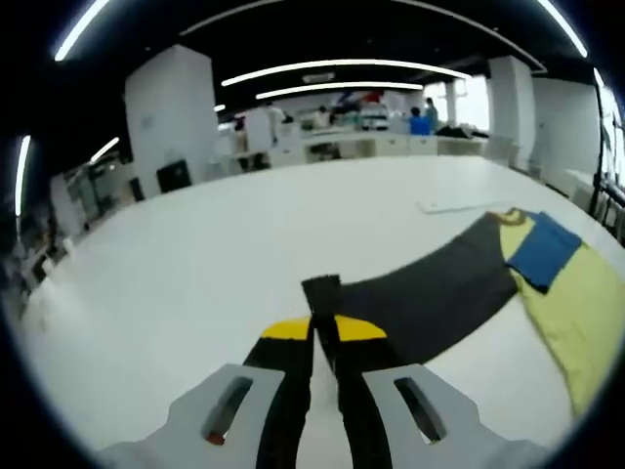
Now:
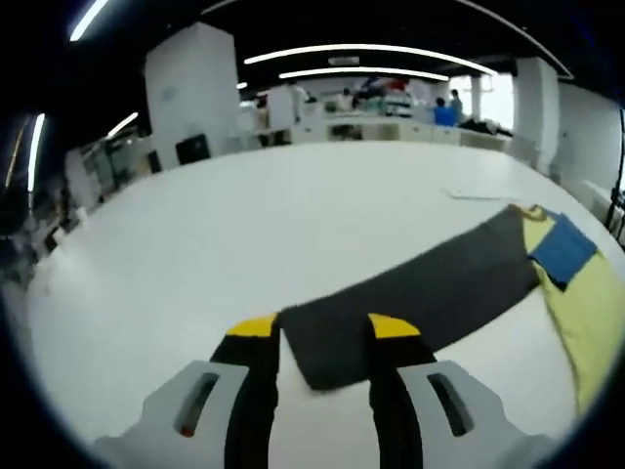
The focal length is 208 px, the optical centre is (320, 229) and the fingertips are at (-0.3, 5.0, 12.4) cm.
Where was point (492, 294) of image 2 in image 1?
[467, 309]
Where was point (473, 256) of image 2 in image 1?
[446, 273]
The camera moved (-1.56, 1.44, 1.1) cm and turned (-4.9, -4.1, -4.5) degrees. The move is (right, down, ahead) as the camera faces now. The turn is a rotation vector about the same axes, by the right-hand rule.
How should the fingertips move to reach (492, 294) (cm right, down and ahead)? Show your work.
Same point in image 1: (467, 309)
Lens distortion: too large to triangulate
Estimated depth ≈ 15.0 cm
Right of the camera ≈ 17.6 cm
Down from the camera ≈ 6.6 cm
Offset = (right, down, depth) - fingertips = (17.6, 6.6, 15.0) - (-0.3, 5.0, 12.4) = (17.9, 1.6, 2.6) cm
If I closed now, would that point be between the fingertips? no
